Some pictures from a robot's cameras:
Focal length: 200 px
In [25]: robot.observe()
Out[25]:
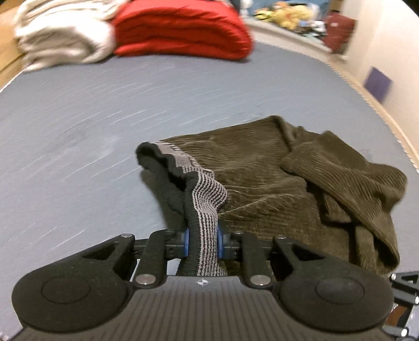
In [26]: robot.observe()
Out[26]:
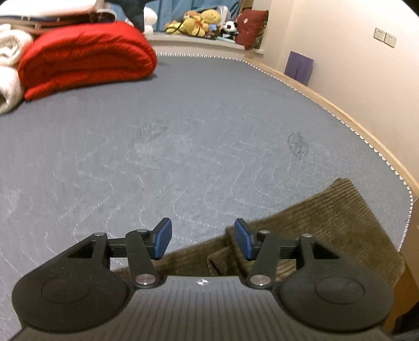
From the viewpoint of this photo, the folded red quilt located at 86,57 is 49.9 centimetres away.
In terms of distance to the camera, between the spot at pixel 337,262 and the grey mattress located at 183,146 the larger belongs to the grey mattress located at 183,146.
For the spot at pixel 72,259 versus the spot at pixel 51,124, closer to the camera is the spot at pixel 72,259.
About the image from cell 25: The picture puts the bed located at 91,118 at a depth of 40.1 centimetres.
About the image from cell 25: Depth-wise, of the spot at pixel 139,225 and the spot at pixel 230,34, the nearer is the spot at pixel 139,225.
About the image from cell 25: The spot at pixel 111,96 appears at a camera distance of 46.6 centimetres.
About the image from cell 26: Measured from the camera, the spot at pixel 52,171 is 27.4 centimetres away.
